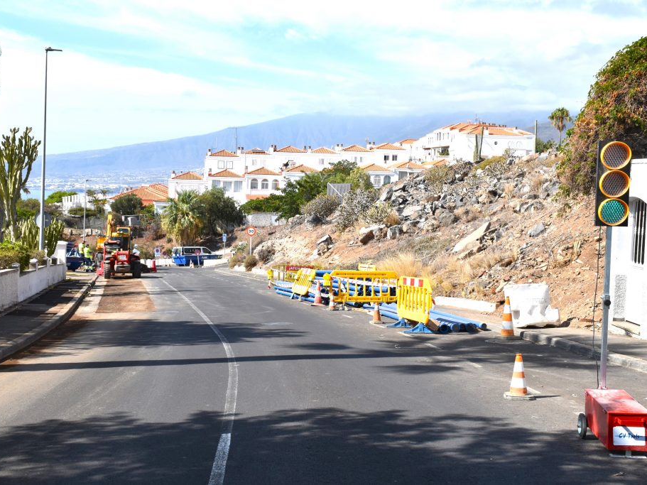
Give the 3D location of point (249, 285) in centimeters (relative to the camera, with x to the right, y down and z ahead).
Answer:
(-375, 220, 3709)

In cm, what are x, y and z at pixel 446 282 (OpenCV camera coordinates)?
(420, 136, 2514)

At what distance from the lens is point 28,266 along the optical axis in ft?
88.0

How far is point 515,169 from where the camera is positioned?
4274 centimetres

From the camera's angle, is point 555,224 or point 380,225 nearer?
point 555,224

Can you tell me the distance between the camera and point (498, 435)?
756 cm

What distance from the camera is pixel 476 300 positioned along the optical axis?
21.7 m

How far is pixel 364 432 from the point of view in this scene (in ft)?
24.9

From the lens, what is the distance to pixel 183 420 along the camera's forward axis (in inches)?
315

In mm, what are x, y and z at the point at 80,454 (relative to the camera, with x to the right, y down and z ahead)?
(-2233, 1952, 6693)

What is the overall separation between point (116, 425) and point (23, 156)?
1221 inches

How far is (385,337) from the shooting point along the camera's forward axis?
1599cm

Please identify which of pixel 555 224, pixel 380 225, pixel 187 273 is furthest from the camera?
pixel 187 273

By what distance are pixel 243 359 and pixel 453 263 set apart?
15726 millimetres

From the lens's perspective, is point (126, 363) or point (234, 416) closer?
point (234, 416)

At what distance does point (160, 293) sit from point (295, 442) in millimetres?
24449

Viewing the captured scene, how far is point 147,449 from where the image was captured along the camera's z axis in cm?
687

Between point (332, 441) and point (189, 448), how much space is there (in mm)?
1393

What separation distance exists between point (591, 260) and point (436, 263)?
343 inches

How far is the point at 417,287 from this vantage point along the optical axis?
17.3 m

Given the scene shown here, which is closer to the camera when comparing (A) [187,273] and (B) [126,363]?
(B) [126,363]

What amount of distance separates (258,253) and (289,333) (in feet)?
136

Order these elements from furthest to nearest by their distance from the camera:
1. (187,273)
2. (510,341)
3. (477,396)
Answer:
1. (187,273)
2. (510,341)
3. (477,396)
